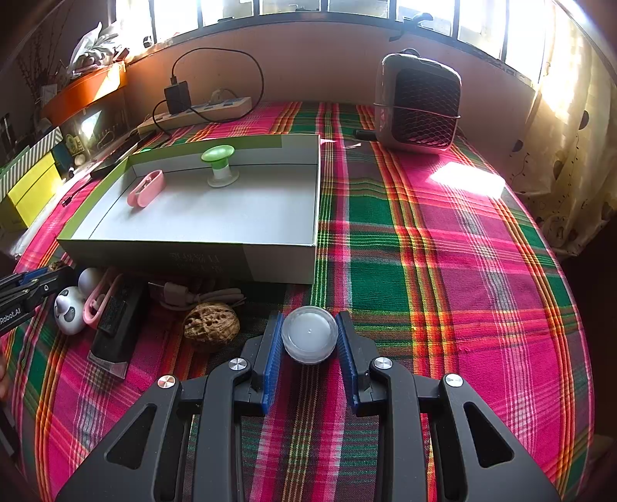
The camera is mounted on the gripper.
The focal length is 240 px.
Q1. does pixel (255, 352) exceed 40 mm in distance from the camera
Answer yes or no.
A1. Yes.

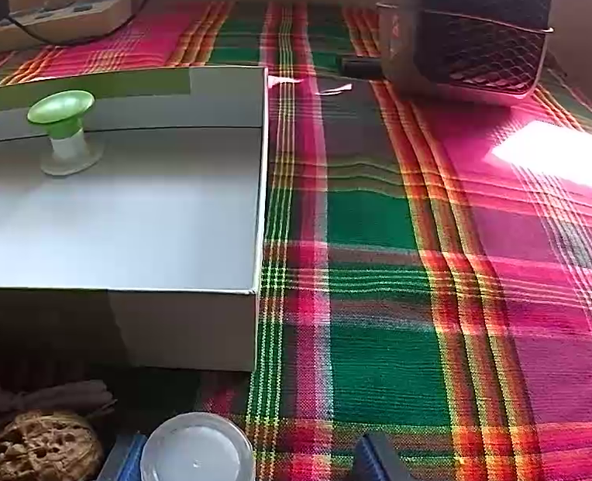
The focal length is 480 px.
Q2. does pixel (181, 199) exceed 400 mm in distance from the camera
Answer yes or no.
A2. No.

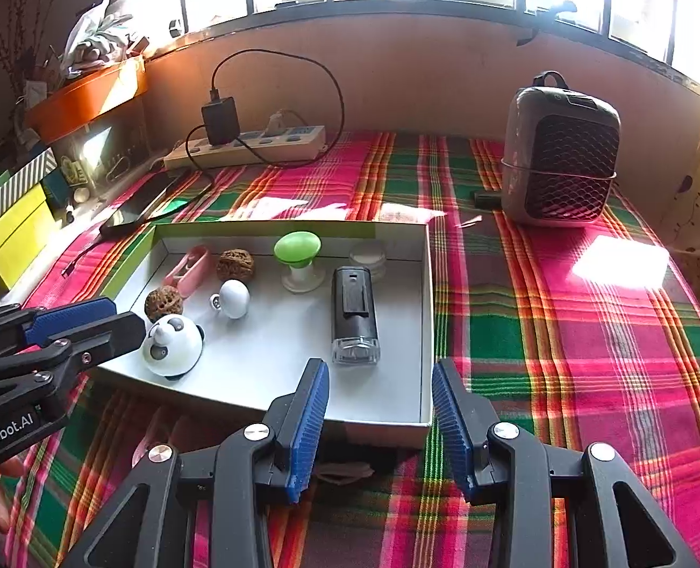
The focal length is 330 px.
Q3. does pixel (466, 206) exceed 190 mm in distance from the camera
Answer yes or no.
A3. Yes.

